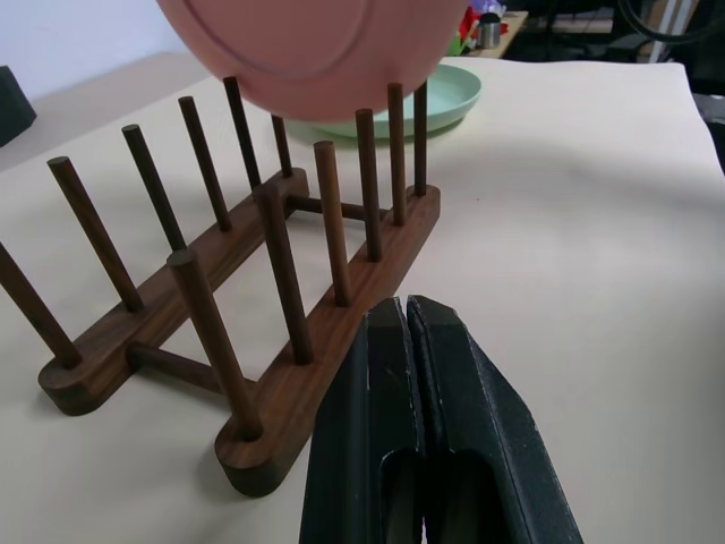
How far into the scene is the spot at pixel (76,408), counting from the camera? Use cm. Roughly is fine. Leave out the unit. 19
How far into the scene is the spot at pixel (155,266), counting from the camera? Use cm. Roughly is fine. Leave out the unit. 27
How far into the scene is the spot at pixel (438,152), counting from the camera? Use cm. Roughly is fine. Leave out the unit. 37
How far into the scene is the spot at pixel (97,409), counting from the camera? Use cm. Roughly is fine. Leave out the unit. 19
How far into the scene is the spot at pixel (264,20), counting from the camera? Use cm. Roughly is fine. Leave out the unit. 23
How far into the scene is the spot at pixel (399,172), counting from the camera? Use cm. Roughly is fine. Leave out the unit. 24
